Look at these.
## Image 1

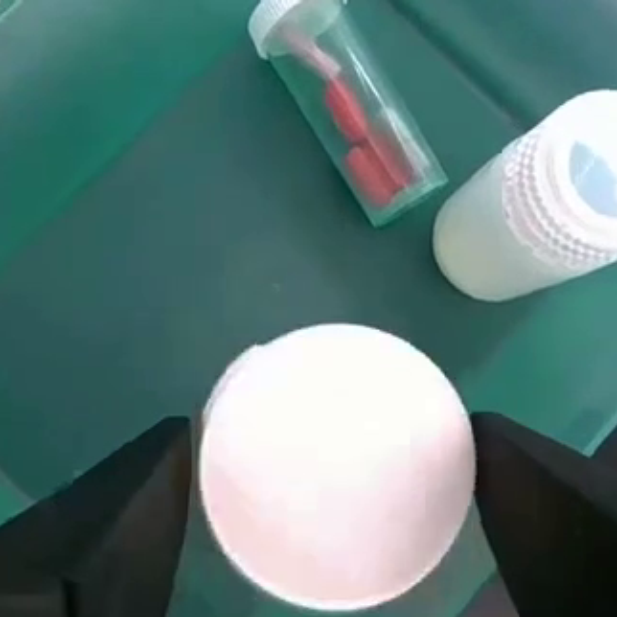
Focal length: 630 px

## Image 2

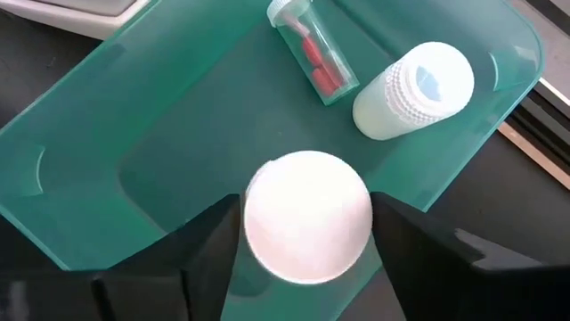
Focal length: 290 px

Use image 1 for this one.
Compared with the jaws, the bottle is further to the right in the image.
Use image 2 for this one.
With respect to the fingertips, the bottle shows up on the right side of the frame.
